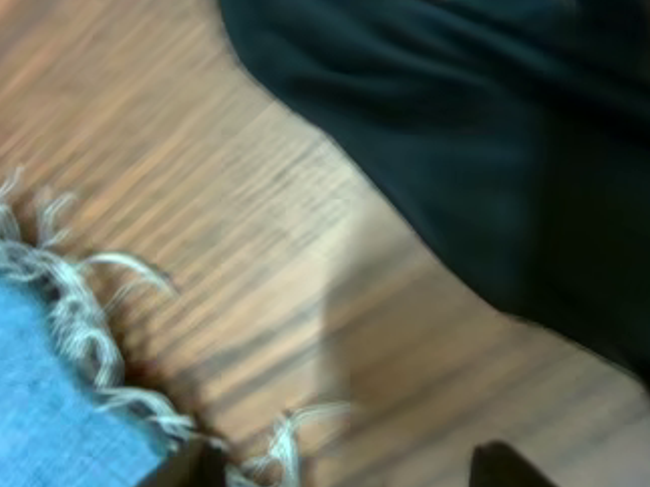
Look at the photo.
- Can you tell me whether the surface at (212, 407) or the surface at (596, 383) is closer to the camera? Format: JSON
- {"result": "surface at (596, 383)"}
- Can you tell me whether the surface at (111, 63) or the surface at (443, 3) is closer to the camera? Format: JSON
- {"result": "surface at (443, 3)"}
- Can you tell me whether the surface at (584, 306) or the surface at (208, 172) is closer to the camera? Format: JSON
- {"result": "surface at (584, 306)"}
